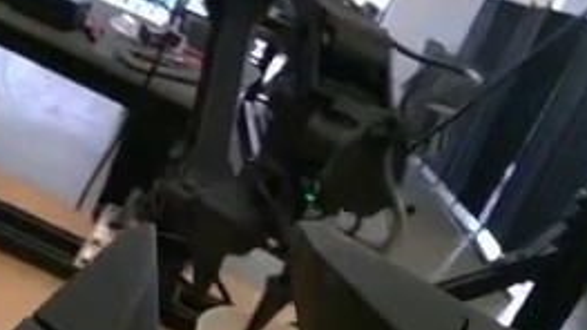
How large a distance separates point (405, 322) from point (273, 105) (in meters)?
0.51

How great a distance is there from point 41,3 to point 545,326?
854 millimetres

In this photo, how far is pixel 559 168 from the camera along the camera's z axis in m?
4.75

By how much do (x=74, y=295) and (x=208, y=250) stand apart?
0.53 metres

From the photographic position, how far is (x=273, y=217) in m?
0.57

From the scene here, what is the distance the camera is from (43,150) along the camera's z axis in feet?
10.39

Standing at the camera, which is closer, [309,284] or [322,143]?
[309,284]

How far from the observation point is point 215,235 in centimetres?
59.4

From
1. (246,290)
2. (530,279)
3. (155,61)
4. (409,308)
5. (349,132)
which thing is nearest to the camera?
(409,308)

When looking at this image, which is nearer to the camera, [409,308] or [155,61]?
[409,308]

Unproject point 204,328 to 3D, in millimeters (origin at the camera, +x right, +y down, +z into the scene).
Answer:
(-82, 146, 648)

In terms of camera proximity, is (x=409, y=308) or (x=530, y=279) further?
(x=530, y=279)

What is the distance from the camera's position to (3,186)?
2.789ft

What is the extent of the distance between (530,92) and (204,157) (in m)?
4.64

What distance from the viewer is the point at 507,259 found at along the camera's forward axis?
30.18 inches

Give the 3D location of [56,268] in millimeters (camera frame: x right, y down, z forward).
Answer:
(-246, 109, 728)

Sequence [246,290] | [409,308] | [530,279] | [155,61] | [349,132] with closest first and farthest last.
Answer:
[409,308] < [349,132] < [530,279] < [246,290] < [155,61]

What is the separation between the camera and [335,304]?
3.56 inches

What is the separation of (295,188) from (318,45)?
0.362 feet

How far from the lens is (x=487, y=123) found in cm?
531.0

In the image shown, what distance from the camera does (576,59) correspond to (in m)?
4.82

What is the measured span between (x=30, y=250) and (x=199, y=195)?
0.24 meters

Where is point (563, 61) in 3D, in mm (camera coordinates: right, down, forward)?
(1656, -663, 4905)
